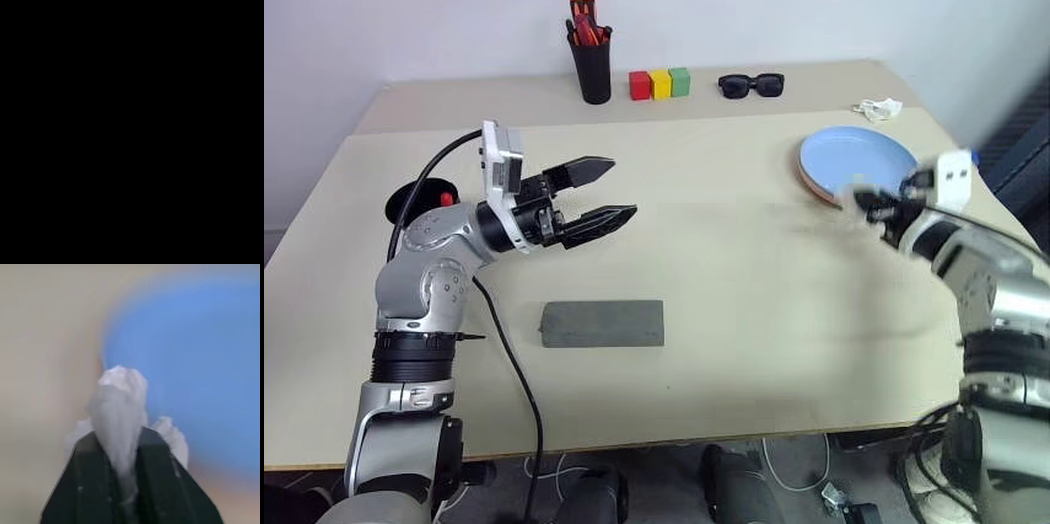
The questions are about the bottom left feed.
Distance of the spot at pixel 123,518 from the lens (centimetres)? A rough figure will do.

7 centimetres

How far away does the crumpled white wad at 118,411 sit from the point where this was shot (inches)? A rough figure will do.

3 inches

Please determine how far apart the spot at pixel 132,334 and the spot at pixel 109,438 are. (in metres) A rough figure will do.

0.18 metres

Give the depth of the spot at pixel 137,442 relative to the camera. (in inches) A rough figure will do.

3 inches

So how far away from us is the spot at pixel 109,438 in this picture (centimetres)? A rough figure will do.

7 centimetres

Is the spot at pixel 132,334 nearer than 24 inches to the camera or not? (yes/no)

yes

